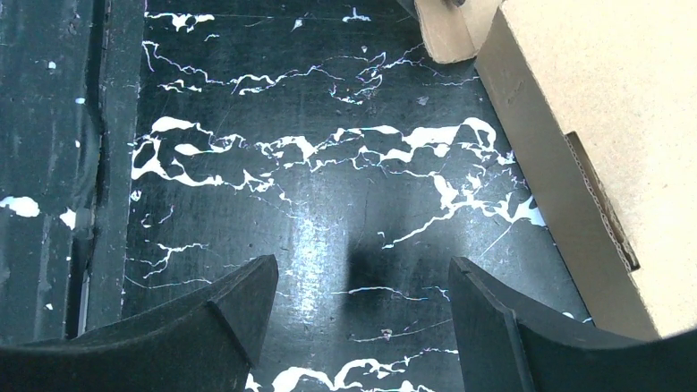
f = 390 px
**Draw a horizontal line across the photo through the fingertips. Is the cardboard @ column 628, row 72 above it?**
yes

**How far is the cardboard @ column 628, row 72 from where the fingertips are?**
approx 130 mm

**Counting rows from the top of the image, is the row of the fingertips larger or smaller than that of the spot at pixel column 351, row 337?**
smaller

